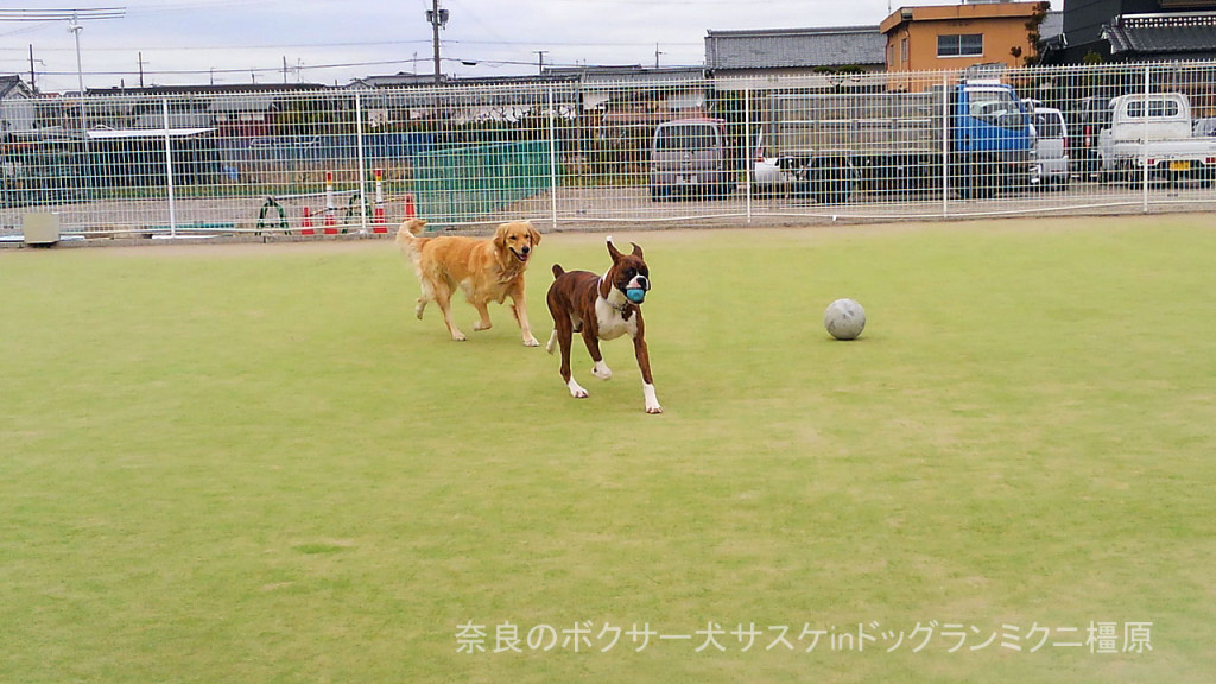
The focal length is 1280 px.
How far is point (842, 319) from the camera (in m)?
8.656
